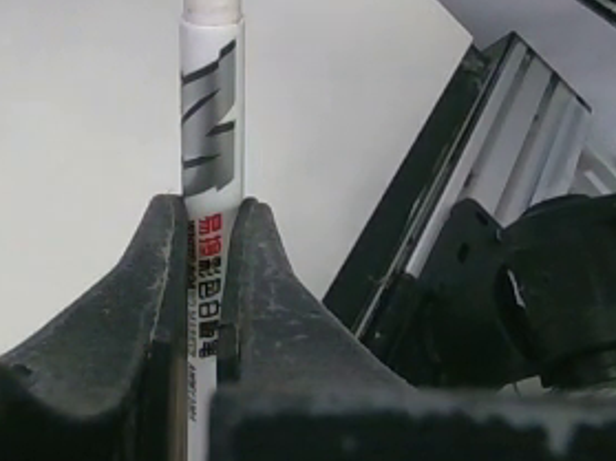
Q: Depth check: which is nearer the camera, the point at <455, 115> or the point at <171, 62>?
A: The point at <171, 62>.
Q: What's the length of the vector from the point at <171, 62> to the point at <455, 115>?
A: About 0.228 metres.
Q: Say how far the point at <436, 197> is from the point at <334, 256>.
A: About 0.102 metres.
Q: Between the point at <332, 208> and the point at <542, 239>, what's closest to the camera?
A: The point at <542, 239>.
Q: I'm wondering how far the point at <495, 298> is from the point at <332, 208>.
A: About 0.108 metres.
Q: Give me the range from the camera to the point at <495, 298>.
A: About 0.457 metres.
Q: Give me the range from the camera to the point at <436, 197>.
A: About 0.564 metres.
